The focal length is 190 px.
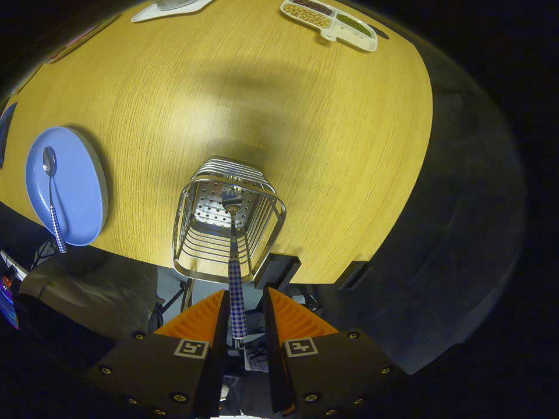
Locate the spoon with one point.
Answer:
(56,223)

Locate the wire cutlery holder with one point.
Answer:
(227, 218)

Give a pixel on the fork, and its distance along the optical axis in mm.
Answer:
[236, 273], 150 mm

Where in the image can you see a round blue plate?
[81, 186]

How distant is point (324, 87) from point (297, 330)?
0.277 metres

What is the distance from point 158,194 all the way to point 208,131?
11.1cm

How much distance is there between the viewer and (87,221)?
0.179 m

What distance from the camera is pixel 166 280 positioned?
1.037 meters

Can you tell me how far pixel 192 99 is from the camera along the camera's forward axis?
0.166 meters

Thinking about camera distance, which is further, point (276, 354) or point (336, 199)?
point (336, 199)

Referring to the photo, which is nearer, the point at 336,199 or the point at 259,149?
the point at 259,149

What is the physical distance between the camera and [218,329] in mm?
80

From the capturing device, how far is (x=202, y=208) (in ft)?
0.709

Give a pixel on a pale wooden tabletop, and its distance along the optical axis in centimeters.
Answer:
(279,116), 19.9 centimeters

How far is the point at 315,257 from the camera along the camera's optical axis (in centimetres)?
31.2

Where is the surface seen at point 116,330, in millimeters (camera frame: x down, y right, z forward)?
(268, -297, 185)

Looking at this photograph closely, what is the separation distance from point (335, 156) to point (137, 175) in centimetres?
25.8

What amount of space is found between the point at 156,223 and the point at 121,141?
0.461 feet

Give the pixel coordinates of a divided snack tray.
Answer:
(331, 23)

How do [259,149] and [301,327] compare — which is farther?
[259,149]

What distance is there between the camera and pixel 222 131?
193mm

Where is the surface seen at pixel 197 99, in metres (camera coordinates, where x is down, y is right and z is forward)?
(-0.146, -0.085, 0.168)

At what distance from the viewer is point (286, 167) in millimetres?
230
